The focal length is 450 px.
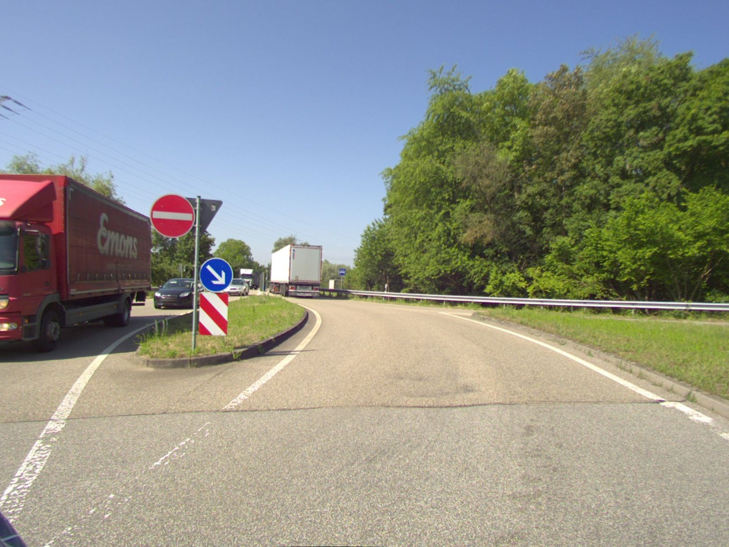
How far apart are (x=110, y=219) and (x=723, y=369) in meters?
13.6

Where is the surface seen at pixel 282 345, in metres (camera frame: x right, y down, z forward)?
(-1.80, 1.53, 9.83)

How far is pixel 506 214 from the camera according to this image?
120ft

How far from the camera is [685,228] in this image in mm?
27135

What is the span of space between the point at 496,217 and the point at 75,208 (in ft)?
98.8

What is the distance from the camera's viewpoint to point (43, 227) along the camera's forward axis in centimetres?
899

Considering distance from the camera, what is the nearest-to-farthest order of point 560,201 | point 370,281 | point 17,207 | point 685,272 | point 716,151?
point 17,207, point 685,272, point 716,151, point 560,201, point 370,281

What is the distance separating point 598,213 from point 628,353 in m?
26.3

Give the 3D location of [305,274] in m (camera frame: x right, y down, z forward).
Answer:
(-4.41, 0.08, 33.53)

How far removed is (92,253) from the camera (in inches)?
428

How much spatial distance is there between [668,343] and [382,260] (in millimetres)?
35514

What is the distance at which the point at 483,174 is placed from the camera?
34.4 m

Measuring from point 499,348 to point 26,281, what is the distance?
9.54m

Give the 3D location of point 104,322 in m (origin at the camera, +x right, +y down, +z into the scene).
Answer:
(-7.91, 1.45, 13.31)

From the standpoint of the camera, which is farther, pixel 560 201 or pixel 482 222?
pixel 560 201

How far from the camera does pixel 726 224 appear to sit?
24.9 meters

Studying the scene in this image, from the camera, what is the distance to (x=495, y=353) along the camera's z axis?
31.0ft

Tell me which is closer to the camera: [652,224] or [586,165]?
[652,224]

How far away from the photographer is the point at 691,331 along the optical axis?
13.0m

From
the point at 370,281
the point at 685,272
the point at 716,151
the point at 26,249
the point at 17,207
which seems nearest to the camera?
the point at 17,207

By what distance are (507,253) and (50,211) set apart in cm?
3582

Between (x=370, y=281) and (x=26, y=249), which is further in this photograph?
(x=370, y=281)

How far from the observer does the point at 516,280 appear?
29.8 m
